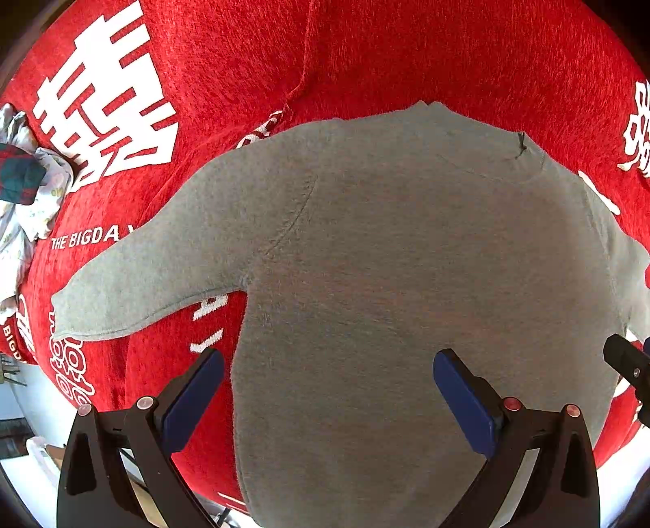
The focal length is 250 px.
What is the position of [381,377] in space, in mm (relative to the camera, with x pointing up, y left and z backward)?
(-59, -33, -135)

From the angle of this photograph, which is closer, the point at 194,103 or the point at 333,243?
the point at 333,243

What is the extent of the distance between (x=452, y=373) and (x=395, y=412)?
2.39 inches

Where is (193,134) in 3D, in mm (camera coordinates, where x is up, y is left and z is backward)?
(175, 162, -247)

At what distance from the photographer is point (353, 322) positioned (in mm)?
147

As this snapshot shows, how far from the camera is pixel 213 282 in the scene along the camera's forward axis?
0.170 metres

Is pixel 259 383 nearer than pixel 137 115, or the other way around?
pixel 259 383

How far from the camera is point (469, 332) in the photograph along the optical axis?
0.434 ft

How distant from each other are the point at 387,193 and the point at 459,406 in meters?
0.144

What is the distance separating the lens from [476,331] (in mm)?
131

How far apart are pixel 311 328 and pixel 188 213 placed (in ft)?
0.471

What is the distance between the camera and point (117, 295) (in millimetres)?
206

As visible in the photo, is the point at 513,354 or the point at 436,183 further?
the point at 436,183

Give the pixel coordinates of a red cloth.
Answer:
(406,53)

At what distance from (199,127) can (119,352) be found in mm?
281

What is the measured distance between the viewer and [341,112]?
0.201 metres

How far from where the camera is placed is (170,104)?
0.220 meters

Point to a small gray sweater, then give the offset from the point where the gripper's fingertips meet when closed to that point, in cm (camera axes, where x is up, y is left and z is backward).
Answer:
(386, 264), offset (4.2, -4.0, -2.7)

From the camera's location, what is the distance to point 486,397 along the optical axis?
0.209 ft
